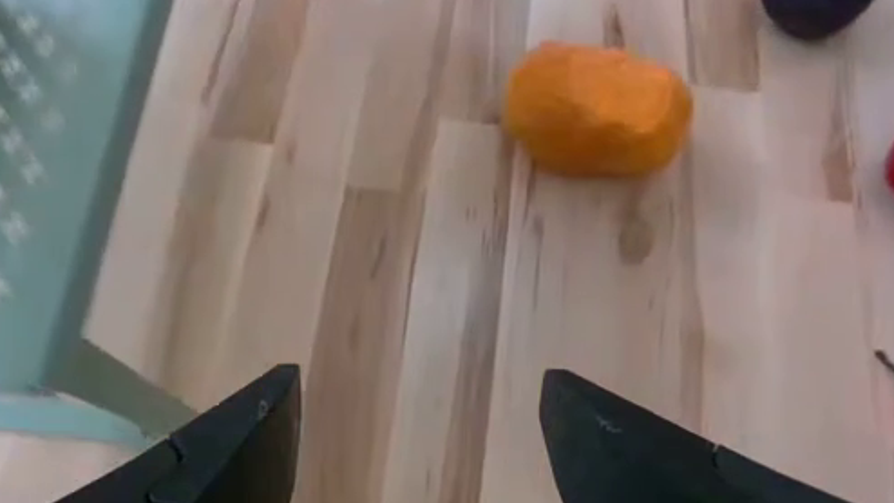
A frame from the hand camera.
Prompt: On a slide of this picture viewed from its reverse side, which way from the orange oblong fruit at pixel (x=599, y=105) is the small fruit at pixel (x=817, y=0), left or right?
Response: Left.

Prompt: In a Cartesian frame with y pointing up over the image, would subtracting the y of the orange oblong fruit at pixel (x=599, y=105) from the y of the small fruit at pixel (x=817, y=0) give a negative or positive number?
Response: Positive.

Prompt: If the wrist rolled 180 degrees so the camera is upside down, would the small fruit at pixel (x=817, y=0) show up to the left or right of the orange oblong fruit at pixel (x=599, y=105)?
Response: Left.

